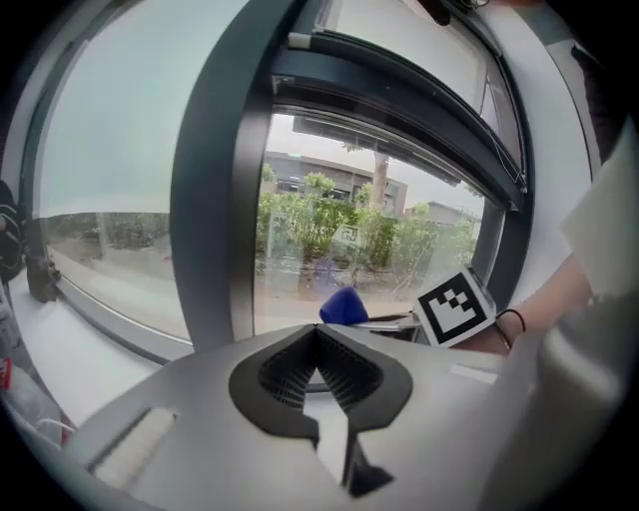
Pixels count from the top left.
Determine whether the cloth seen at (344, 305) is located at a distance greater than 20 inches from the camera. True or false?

false

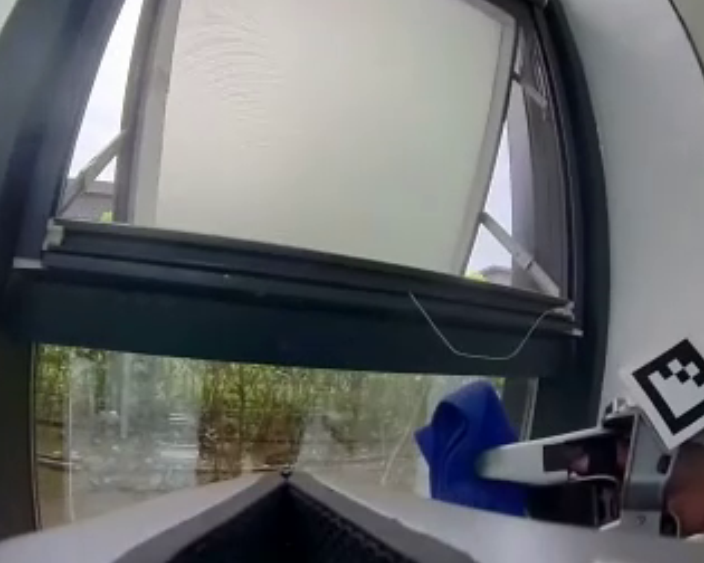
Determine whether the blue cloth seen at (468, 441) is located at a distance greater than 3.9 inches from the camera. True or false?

true

